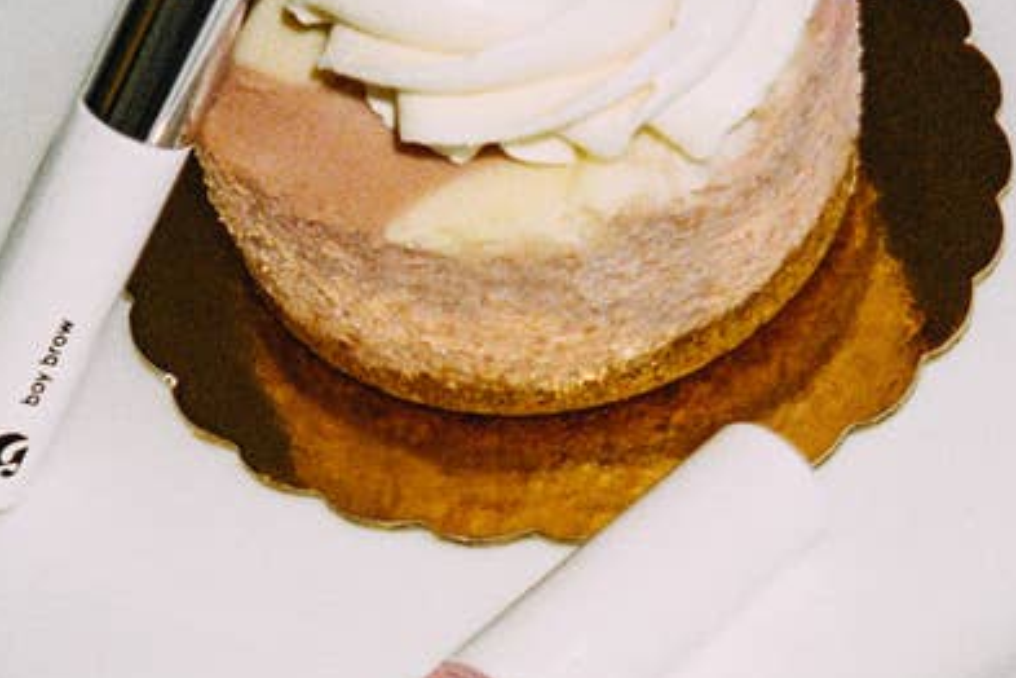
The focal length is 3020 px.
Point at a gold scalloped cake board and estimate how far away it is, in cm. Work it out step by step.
Position in the image: (637, 436)
Edge pixels: (202, 428), (1001, 187)
Apparent size = √((1001 − 202)² + (428 − 187)²) = 835 px
Physical size ≈ 9.8 cm
Distance from the camera = focal length × physical size ÷ apparent size = 3020 × 9.8 ÷ 835 = 35.4 cm
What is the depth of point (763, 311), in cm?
35.4
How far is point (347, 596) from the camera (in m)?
0.340
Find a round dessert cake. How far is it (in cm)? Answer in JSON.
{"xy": [549, 53], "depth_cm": 30.8}
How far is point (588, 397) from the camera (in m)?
0.348
